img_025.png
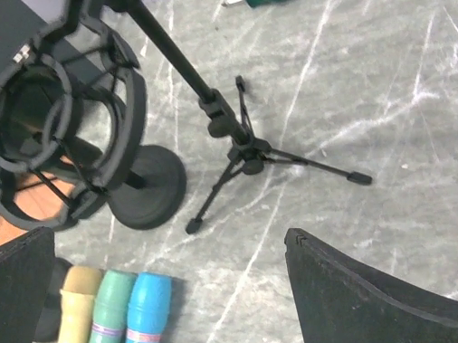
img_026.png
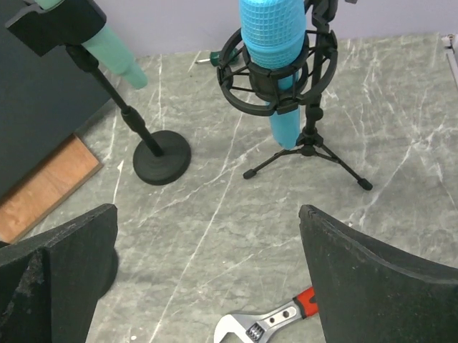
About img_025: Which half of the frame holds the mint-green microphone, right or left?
left

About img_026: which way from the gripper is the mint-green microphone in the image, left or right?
left

